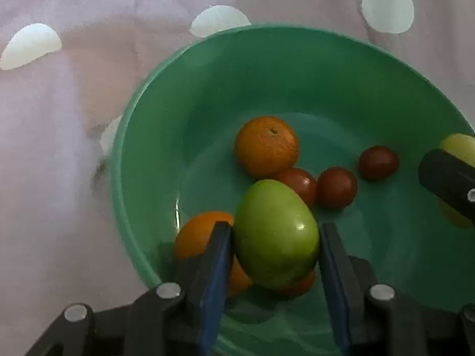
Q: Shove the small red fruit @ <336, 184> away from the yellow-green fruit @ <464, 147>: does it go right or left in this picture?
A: Left
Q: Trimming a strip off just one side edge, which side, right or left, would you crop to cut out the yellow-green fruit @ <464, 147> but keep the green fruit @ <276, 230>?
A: Right
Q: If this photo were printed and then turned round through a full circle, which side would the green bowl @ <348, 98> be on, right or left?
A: Right
